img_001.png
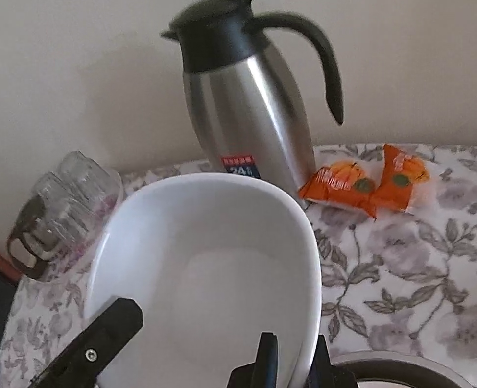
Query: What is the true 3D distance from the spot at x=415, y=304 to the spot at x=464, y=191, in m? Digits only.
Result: 0.183
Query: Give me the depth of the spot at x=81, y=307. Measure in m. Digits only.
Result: 0.410
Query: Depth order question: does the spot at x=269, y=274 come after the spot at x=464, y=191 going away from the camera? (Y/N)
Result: N
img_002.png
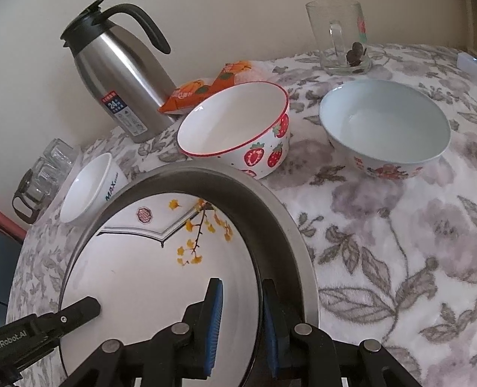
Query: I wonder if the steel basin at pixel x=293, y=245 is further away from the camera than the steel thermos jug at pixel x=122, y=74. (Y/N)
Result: N
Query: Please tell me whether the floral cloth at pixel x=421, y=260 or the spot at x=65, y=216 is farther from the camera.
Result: spot at x=65, y=216
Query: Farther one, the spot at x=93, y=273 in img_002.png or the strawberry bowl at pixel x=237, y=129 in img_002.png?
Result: strawberry bowl at pixel x=237, y=129 in img_002.png
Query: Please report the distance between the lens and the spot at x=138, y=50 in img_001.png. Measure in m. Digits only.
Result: 0.421
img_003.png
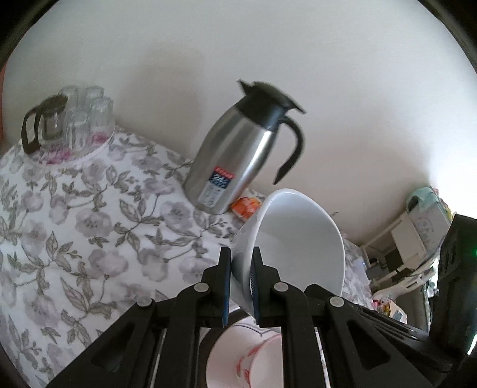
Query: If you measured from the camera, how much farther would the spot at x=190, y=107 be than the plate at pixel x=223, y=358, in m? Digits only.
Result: 0.224
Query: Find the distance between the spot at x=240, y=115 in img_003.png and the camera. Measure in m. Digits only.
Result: 0.268
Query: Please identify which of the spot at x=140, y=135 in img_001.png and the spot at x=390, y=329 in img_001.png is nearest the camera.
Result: spot at x=390, y=329 in img_001.png
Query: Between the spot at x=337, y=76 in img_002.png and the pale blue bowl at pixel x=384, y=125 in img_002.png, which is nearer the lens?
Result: pale blue bowl at pixel x=384, y=125 in img_002.png
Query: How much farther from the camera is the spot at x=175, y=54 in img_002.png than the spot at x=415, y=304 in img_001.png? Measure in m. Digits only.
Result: 0.159
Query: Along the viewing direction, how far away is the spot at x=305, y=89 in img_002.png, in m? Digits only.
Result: 0.286
